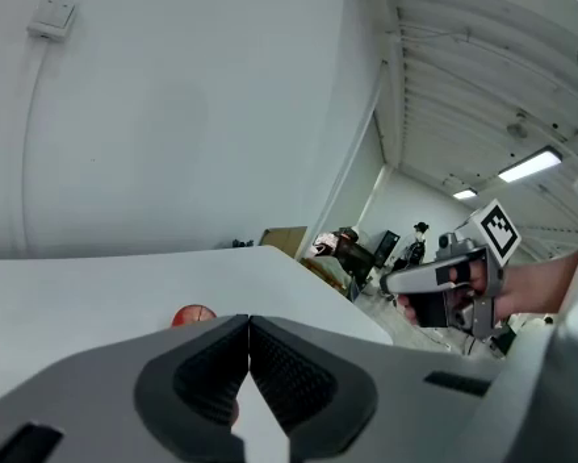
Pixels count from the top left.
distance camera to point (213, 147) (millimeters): 571
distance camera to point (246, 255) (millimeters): 682
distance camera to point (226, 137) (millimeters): 594
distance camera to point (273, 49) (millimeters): 545
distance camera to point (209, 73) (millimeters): 422
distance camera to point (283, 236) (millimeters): 1348
